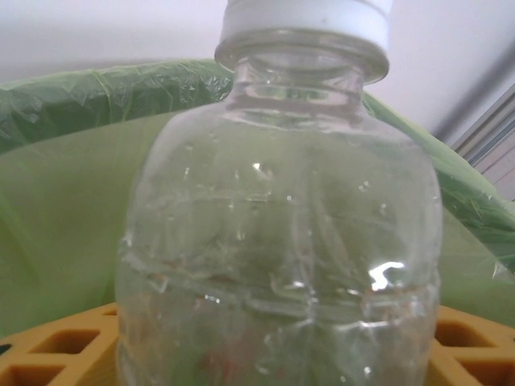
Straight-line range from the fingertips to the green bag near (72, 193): 12 centimeters.
